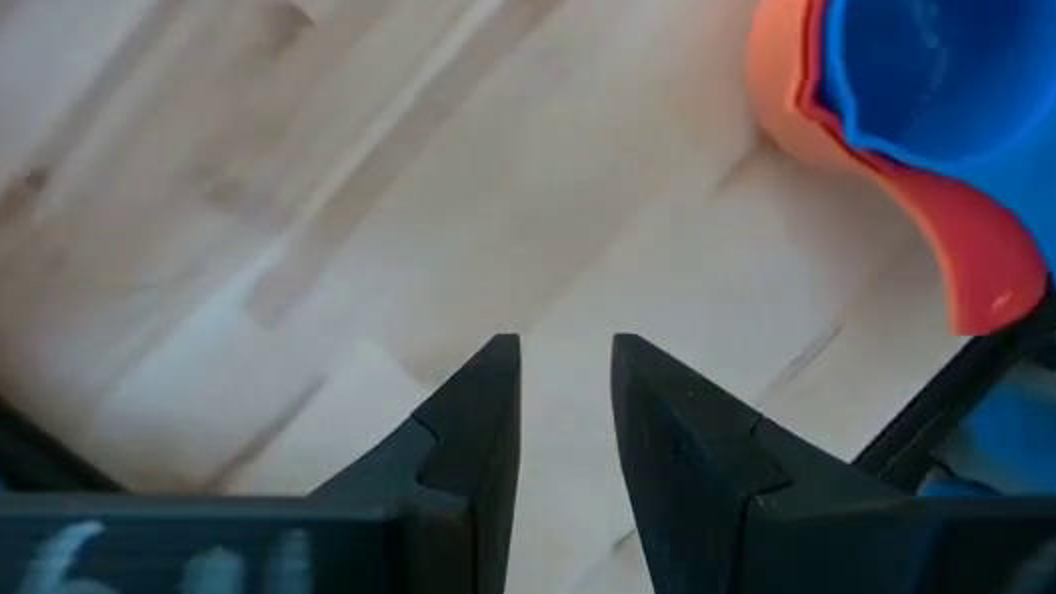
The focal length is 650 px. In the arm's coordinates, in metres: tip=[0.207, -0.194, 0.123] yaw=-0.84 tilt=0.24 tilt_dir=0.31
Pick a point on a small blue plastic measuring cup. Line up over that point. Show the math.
Small blue plastic measuring cup: pixel (961, 97)
Where the gripper would land: (506, 259)
Gap right in the image: about 0.147 m
Gap up in the image: about 0.058 m
Image right, in the arm's axes = (cos(yaw), sin(yaw)) = (cos(-0.84), sin(-0.84)) = (0.667, -0.745)
Image up, in the arm's axes = (-sin(yaw), cos(yaw)) = (0.745, 0.667)
Move = gap right * image right + gap up * image up = 0.147 * (0.667, -0.745) + 0.058 * (0.745, 0.667) = (0.141, -0.071) m
Target = tip + move = (0.207, -0.194) + (0.141, -0.071) = (0.348, -0.265) m
Distance to move = sqrt(0.141^2 + (-0.071)^2) = 0.158 m
Lined up before moving (within 0.02 m)? 0.158 >= 0.02, so no
